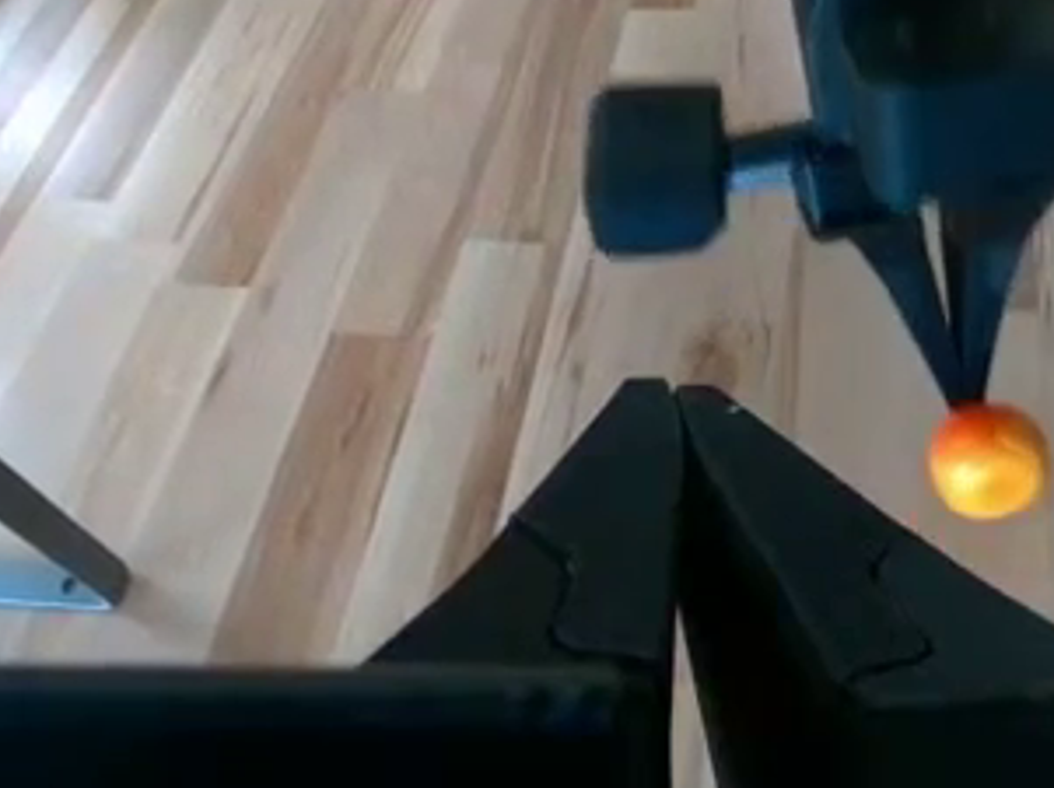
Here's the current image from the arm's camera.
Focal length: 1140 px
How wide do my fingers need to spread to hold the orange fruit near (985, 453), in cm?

3.3 cm

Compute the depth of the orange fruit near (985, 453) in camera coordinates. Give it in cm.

33.8 cm

